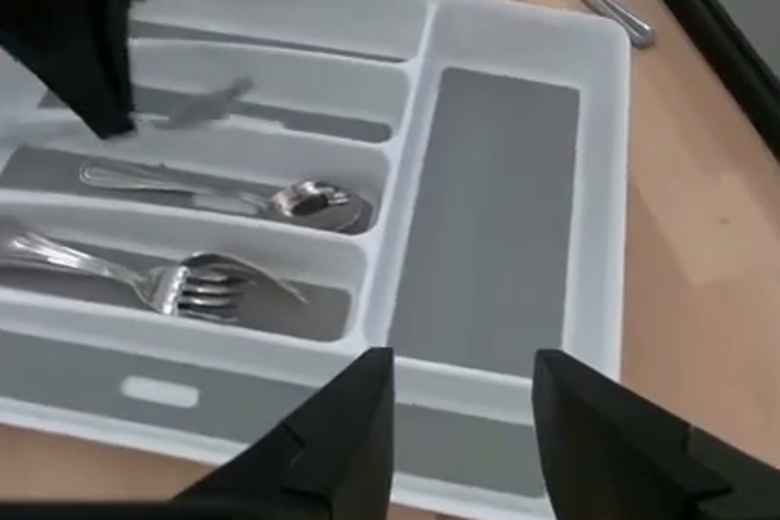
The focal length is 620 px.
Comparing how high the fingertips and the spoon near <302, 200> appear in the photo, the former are lower.
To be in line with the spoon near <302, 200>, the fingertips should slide 2.9 inches to the left.
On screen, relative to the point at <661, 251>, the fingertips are lower.
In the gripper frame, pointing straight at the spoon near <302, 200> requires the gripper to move down.
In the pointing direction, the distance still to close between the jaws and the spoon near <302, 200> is 10.1 inches.
